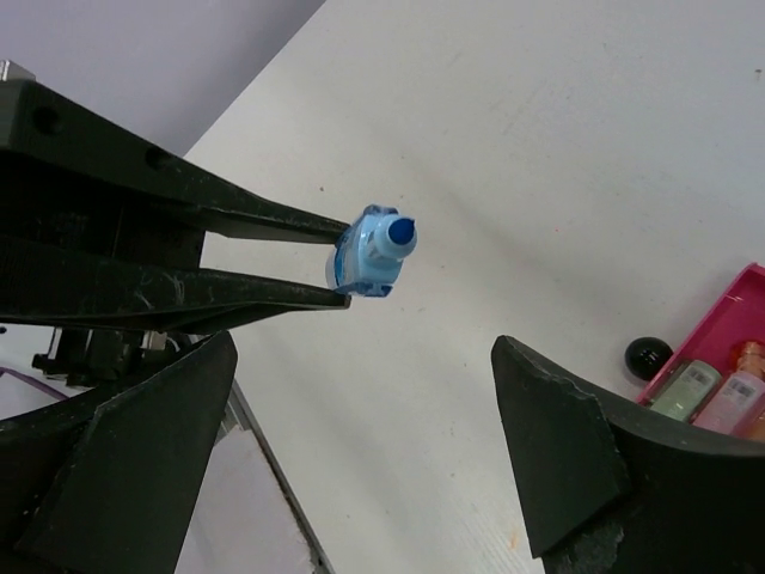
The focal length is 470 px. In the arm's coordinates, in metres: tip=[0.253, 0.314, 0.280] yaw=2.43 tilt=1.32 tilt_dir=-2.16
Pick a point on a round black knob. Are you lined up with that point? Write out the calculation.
Round black knob: pixel (647, 353)
Spot straight below the gripper: (520, 432)
Offset right in the image ≈ 0.094 m
Offset up in the image ≈ 0.043 m
Image right, in the arm's axes = (cos(yaw), sin(yaw)) = (cos(2.43), sin(2.43)) = (-0.757, 0.653)
Image up, in the arm's axes = (-sin(yaw), cos(yaw)) = (-0.653, -0.757)
Move = offset right * image right + offset up * image up = 0.094 * (-0.757, 0.653) + 0.043 * (-0.653, -0.757) = (-0.099, 0.029) m
Goal = tip + move = (0.253, 0.314) + (-0.099, 0.029) = (0.154, 0.343) m
Length of the move = sqrt((-0.099)^2 + 0.029^2) = 0.103 m
Lined up (within 0.02 m)? 0.103 >= 0.02, so no
